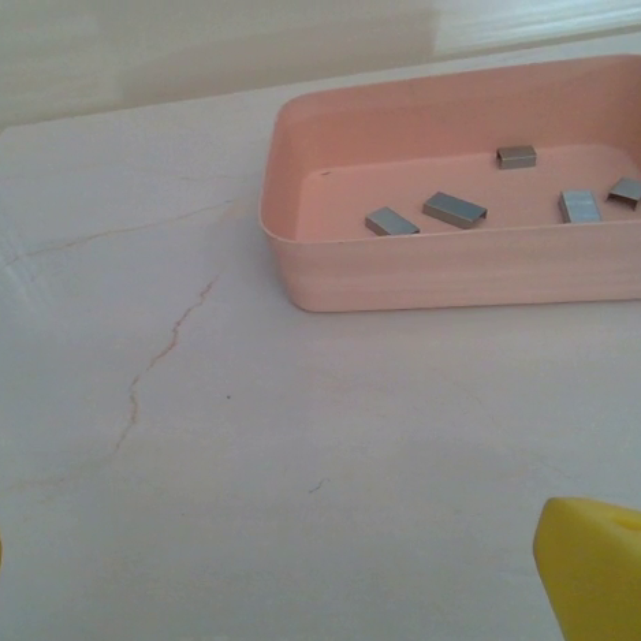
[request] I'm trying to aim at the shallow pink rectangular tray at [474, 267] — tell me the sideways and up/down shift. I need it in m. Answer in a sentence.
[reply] To center the shallow pink rectangular tray on the tool axis, the gripper moves 0.078 metres right and 0.007 metres up.
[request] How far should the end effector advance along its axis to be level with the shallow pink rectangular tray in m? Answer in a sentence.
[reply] The fingertips would draw even with the shallow pink rectangular tray after a forward move of 0.118 metres.
